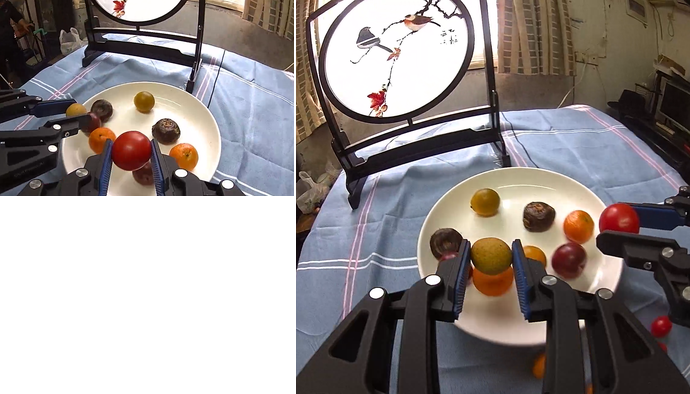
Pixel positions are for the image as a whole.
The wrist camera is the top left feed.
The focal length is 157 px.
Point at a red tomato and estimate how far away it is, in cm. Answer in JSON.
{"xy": [131, 150], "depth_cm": 10.1}
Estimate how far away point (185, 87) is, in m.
0.368
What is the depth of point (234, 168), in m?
0.198
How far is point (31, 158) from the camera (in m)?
0.085
